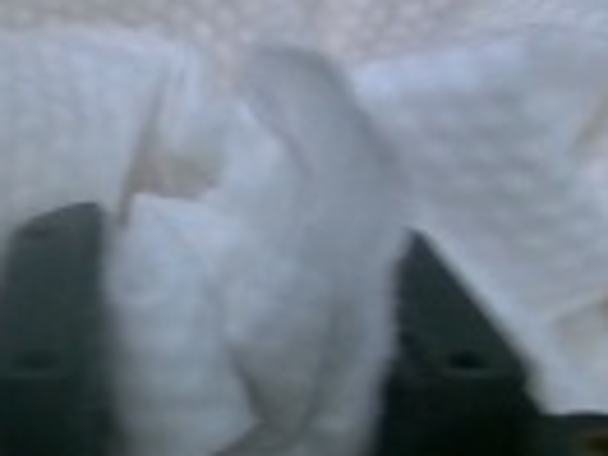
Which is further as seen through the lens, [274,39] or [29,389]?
[274,39]

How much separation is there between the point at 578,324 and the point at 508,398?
0.035 m

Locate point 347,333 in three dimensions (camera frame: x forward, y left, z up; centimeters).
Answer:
(8.4, -0.3, -0.9)

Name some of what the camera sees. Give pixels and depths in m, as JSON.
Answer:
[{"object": "white wet wipe", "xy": [62, 181], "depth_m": 0.095}]

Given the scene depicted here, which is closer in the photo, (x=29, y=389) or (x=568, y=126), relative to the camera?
(x=29, y=389)

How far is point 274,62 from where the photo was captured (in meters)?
0.103

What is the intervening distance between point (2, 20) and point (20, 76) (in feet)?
0.039

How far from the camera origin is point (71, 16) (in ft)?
0.358

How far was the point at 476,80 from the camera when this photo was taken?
105 mm

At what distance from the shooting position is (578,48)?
0.111m

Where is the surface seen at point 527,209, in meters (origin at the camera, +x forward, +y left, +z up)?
(0.106, -0.022, 0.002)

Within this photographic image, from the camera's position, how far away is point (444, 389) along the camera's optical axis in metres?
0.073

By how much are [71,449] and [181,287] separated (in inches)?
0.90

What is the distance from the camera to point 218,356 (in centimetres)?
8.4

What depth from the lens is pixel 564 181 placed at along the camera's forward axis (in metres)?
0.107

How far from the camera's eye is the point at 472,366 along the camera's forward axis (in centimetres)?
7.6
